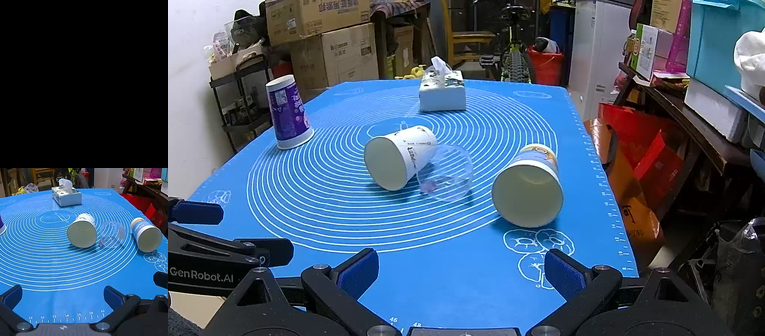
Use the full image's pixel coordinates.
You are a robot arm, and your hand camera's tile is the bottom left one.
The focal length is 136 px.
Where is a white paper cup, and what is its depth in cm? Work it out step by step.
Pixel: (82, 233)
Opposite edges: (66, 233), (95, 228)
Apparent size = sqrt((95 - 66)**2 + (233 - 228)**2) = 29 px
Actual size ~ 6.6 cm
Depth = focal length * actual size / apparent size = 136 * 6.6 / 29 = 31.0 cm
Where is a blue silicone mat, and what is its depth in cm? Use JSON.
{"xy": [36, 254], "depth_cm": 30.9}
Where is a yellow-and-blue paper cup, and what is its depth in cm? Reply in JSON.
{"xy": [146, 235], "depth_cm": 26.5}
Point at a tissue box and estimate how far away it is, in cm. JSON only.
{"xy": [66, 196], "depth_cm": 47.5}
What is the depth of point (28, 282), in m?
0.252
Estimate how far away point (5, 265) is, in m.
0.290
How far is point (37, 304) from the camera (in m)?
0.217
